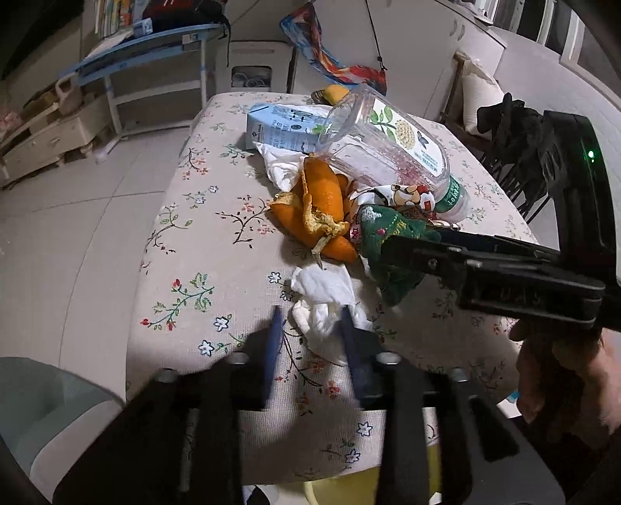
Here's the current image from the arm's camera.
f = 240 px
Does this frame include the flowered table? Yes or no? Yes.
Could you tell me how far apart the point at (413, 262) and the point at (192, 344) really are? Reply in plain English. In the real scene, the point at (413, 262) and the point at (192, 344) are separated by 13.1 cm, point to point.
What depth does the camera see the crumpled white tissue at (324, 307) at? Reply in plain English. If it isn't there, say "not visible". The camera sees the crumpled white tissue at (324, 307) at a depth of 13.4 cm.
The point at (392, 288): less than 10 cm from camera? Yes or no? No.
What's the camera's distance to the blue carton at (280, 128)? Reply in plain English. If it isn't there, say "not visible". The blue carton at (280, 128) is at a depth of 21.1 cm.
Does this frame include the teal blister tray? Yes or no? No.
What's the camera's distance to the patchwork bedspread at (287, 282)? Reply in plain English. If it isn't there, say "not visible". not visible
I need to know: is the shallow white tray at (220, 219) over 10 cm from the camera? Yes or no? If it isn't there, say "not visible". not visible
